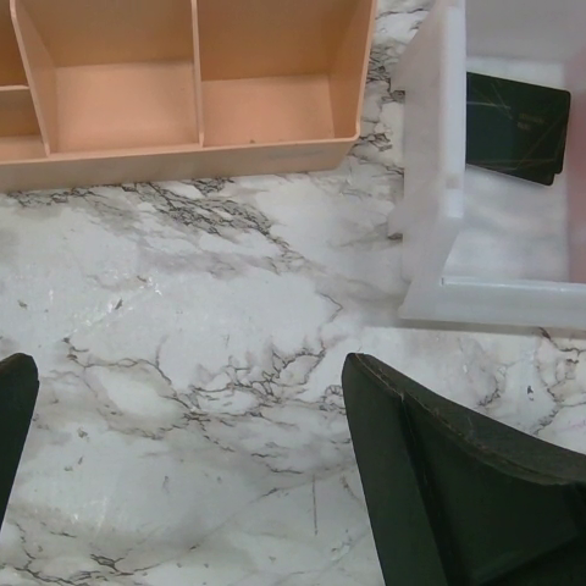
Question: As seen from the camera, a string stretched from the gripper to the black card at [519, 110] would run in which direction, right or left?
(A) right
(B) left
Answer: A

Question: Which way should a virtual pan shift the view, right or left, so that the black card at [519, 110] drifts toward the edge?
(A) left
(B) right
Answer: A

